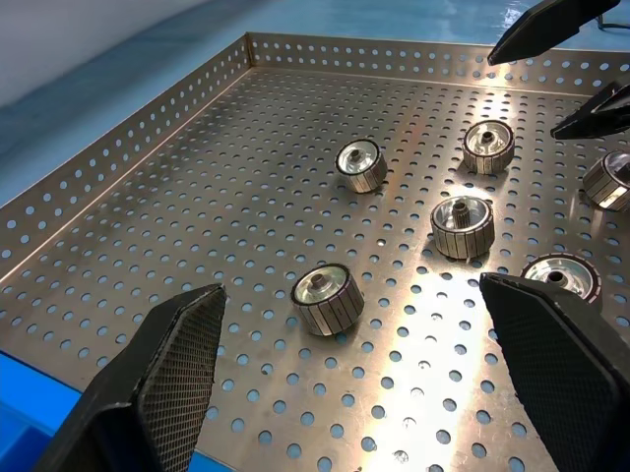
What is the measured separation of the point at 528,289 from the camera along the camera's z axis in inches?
3.35

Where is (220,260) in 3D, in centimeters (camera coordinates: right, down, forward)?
(-6.9, 1.5, 28.1)

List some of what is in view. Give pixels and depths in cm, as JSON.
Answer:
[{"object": "roller", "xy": [327, 298], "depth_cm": 20.9}]

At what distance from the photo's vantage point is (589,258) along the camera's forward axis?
0.249 m

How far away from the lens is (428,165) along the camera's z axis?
0.328 metres

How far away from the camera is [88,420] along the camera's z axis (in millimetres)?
58

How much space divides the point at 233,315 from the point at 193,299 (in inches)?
6.35

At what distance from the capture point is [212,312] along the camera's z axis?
0.307ft

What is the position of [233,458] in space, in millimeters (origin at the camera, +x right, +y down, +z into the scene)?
(-39, 105, 185)

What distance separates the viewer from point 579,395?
67 mm

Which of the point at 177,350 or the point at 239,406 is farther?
the point at 239,406

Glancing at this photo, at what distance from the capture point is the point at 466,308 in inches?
9.08

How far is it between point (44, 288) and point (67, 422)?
0.268m

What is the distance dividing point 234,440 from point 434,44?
15.74 inches

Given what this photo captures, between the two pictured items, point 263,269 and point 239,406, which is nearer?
point 239,406

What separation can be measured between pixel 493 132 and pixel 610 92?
0.083m

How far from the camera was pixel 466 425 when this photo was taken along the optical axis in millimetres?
186

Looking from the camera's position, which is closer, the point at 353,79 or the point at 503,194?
the point at 503,194
